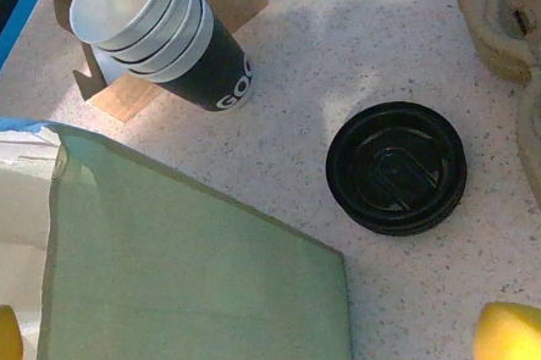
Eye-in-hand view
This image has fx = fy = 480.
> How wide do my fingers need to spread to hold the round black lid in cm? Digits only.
9.0
